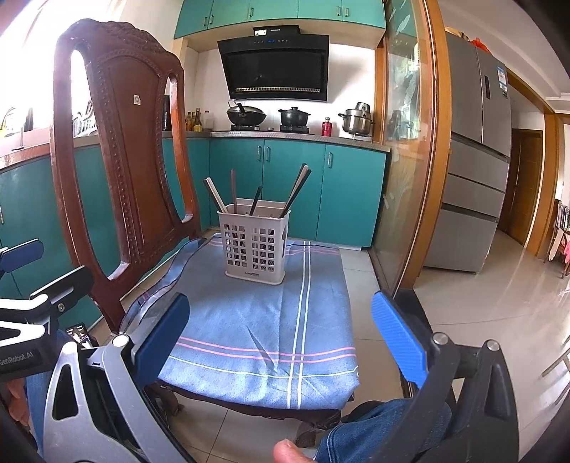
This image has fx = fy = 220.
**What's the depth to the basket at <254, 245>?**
0.448 meters

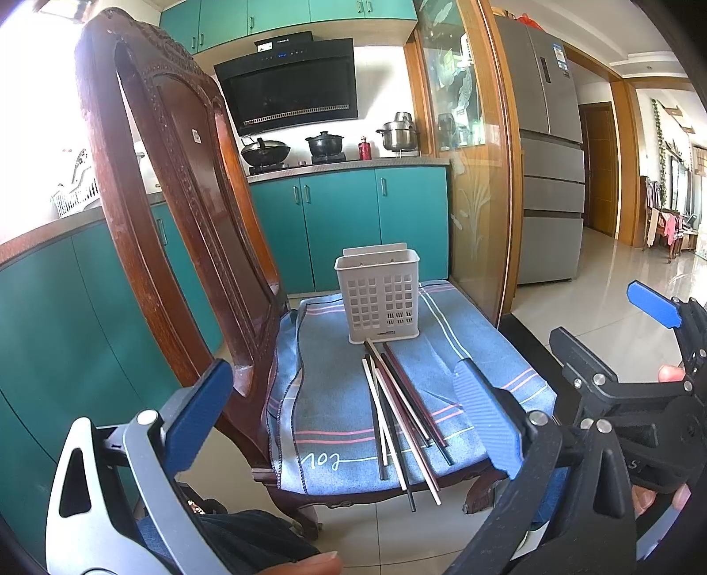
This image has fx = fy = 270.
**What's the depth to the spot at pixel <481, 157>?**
1.002 meters

